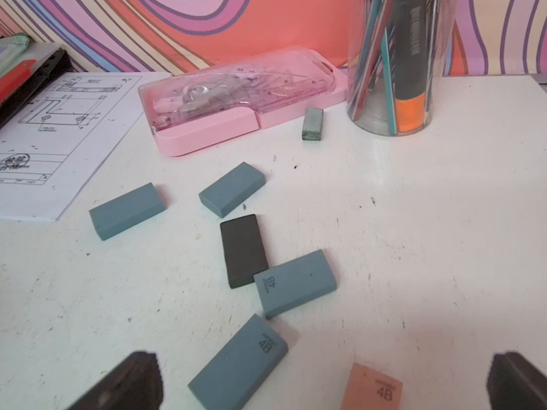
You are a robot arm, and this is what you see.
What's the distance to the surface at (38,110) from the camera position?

38.7 cm from the camera.

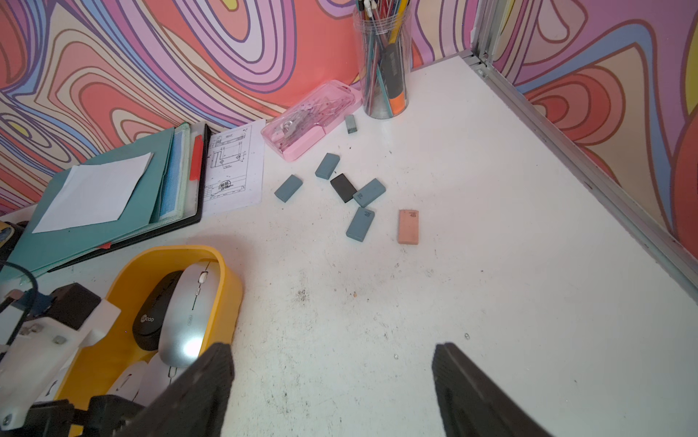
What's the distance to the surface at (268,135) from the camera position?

48.6 cm from the camera.

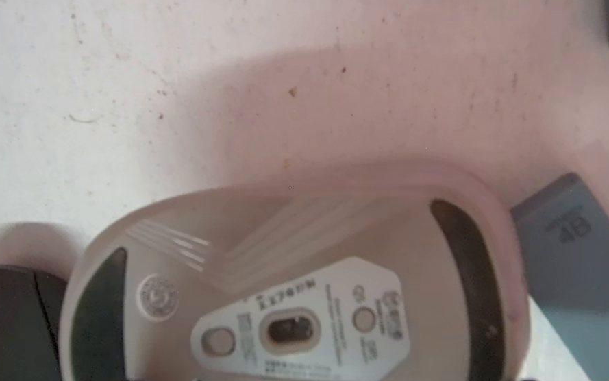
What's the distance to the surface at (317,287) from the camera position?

9.2 cm from the camera.

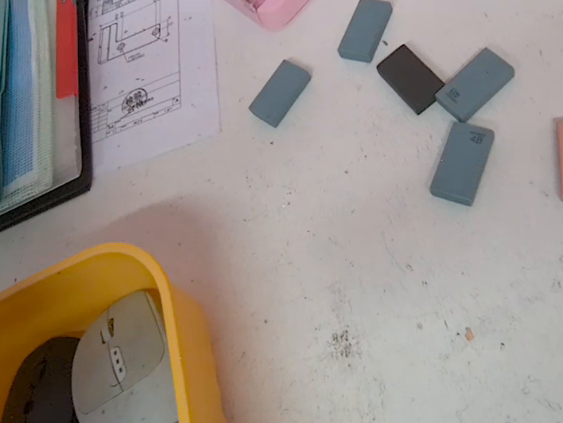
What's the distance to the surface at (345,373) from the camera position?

31.0 cm from the camera.

